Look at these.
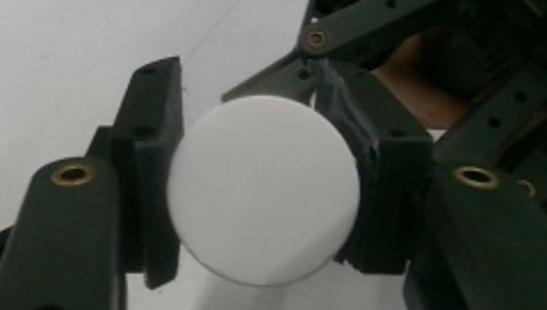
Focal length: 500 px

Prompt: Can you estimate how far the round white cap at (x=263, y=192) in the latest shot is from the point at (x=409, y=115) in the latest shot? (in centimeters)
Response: 3.1

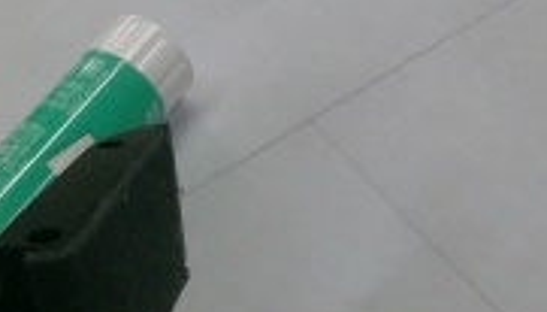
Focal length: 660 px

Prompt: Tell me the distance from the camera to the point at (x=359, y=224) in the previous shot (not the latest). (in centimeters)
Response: 9.0

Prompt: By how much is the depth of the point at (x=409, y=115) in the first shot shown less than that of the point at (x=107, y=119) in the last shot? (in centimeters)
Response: 7.0

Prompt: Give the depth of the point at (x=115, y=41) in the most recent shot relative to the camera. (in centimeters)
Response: 17.4

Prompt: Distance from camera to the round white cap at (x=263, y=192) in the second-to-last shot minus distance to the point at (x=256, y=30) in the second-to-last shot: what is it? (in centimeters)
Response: -23.9

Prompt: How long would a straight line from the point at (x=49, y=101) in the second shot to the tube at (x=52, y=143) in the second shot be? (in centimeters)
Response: 1.3

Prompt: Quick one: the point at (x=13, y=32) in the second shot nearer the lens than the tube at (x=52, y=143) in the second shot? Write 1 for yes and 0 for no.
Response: 0

